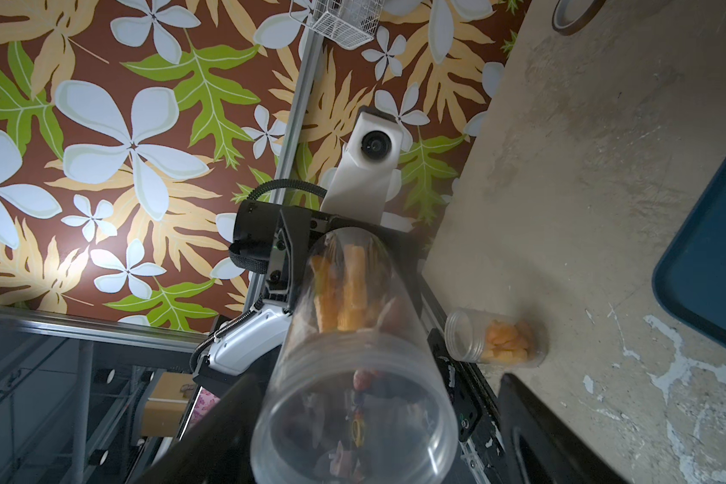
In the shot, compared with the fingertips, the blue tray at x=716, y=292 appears higher.
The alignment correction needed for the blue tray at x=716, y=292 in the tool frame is 30cm right and 7cm down.
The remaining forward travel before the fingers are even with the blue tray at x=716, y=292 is 14cm.
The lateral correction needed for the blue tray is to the right.
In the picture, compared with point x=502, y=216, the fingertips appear lower.
